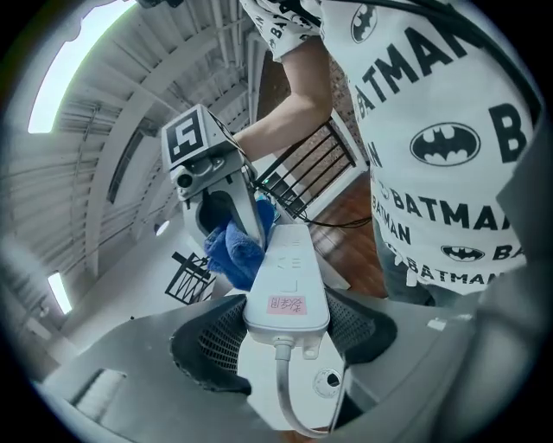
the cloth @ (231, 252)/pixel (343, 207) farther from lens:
Pixel (343, 207)
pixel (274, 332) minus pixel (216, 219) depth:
-9.4 cm
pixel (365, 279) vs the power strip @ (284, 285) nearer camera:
The power strip @ (284, 285)
